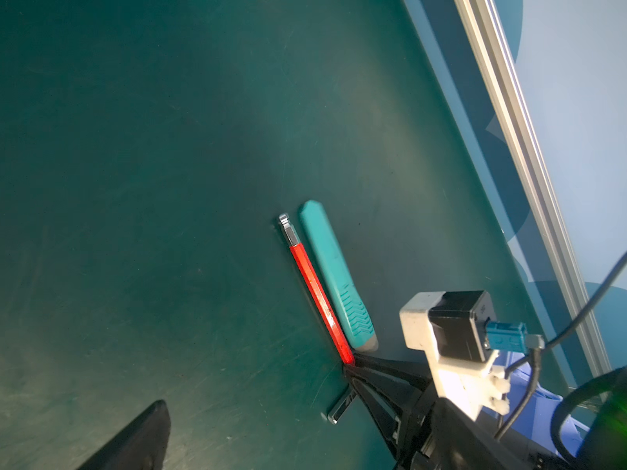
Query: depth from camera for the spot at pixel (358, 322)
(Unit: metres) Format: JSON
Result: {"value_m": 0.241}
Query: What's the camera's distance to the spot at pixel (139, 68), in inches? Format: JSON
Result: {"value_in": 7.2}
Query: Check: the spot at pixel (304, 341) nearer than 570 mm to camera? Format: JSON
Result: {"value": true}
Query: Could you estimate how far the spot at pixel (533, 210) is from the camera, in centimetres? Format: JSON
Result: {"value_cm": 46.4}
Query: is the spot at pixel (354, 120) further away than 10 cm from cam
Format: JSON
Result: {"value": true}
